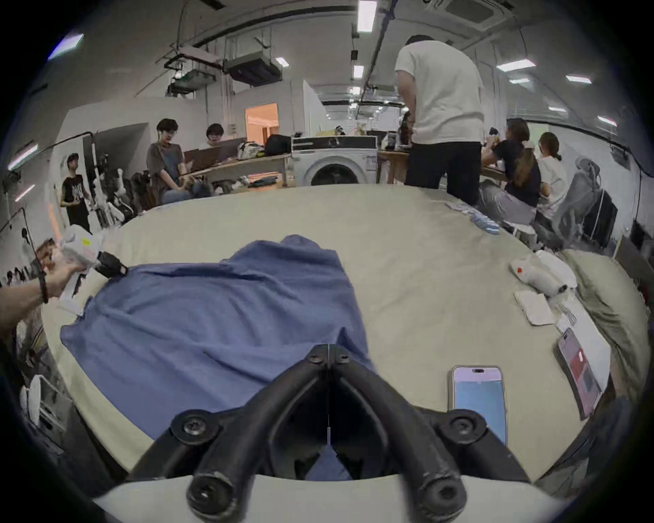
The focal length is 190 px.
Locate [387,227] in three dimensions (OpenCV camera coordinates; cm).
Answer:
(15.7, -8.7, 47.9)

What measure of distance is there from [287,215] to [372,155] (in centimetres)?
93.3

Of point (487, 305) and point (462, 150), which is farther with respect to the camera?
point (462, 150)

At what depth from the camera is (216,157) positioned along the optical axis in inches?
53.88

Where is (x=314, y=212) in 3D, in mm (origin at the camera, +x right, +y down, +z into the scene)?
(-40, -152, 592)

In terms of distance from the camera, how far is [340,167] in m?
1.260

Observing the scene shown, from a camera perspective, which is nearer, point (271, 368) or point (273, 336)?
point (271, 368)

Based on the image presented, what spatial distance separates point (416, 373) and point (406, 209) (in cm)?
55.8

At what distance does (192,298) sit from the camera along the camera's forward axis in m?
0.261

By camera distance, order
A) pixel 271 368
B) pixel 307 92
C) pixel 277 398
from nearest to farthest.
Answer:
1. pixel 277 398
2. pixel 271 368
3. pixel 307 92

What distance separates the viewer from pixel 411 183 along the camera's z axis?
1032 mm

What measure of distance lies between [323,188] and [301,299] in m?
0.800

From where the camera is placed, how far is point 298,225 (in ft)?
1.666

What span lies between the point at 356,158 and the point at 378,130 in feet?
23.776

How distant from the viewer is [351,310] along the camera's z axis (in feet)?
0.780

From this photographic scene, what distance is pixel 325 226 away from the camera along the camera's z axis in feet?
1.630

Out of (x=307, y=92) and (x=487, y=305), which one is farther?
(x=307, y=92)

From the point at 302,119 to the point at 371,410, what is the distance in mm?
6591

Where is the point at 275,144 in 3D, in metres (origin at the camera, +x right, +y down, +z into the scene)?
(-0.380, -0.865, 1.231)

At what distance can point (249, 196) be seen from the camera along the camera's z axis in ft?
2.896

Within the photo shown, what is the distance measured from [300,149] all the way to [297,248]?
1.159 meters

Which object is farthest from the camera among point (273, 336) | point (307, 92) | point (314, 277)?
point (307, 92)

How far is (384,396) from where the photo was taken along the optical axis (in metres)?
0.067
